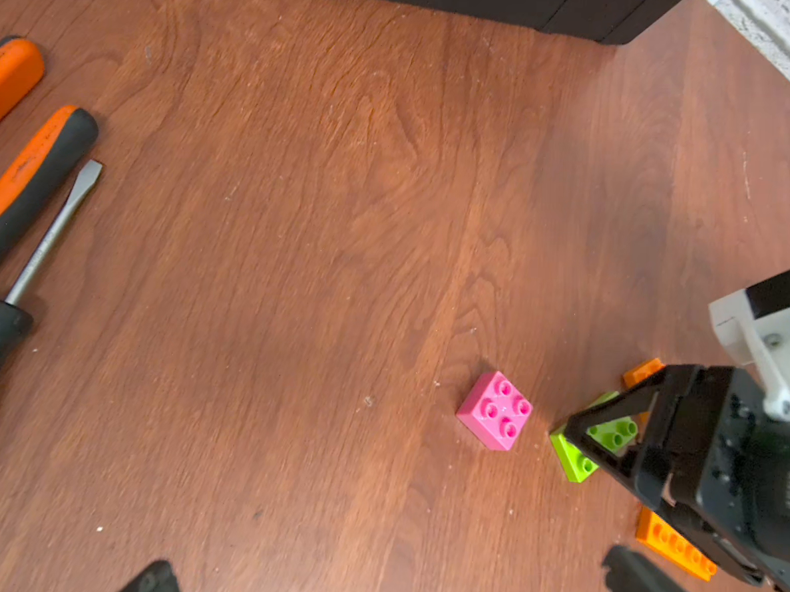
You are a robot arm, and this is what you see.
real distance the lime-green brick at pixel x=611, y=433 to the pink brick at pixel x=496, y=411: 0.092 meters
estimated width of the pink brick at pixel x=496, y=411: 0.037 meters
